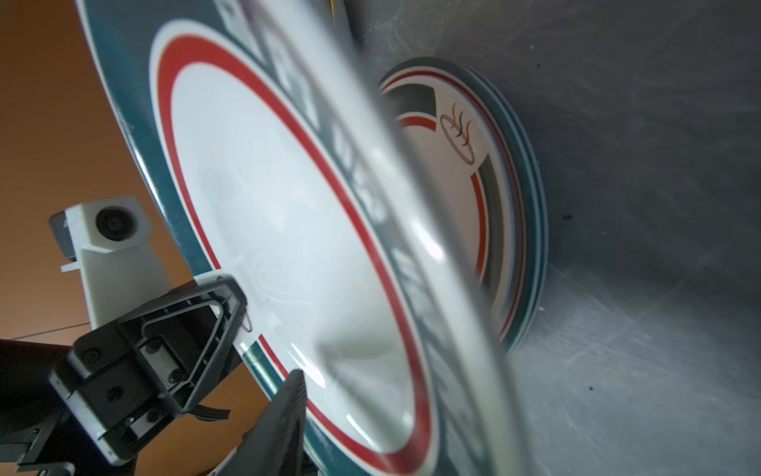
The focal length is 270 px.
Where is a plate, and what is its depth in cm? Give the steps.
Location: (458, 121)
Edges: (427, 57), (540, 294)
Apparent size = √((540 − 427)² + (294 − 57)²) = 263 px
Physical size ≈ 12.7 cm
Depth = focal length × physical size / apparent size = 270 × 12.7 / 263 = 13.0 cm
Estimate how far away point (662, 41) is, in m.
0.093
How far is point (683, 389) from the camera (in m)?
0.098
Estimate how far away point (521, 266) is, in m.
0.115
